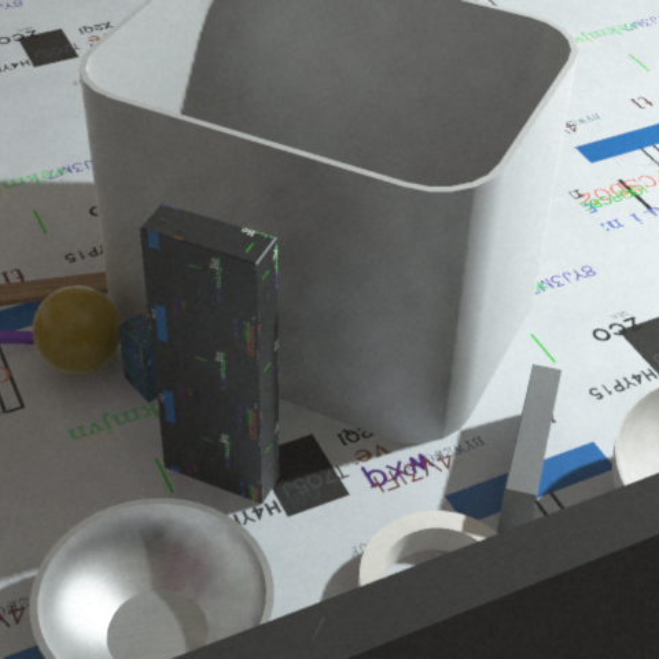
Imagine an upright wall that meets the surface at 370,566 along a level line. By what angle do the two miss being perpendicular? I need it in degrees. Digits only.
0
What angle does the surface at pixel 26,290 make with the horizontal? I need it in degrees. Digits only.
1
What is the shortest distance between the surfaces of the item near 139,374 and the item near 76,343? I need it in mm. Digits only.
6
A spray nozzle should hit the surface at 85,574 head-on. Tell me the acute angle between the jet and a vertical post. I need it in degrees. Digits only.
45
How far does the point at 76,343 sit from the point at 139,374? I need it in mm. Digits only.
51
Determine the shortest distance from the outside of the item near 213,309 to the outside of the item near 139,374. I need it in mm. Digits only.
47
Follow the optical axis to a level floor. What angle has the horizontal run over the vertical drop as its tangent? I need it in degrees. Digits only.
47
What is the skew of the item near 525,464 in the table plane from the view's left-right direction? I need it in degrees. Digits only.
75
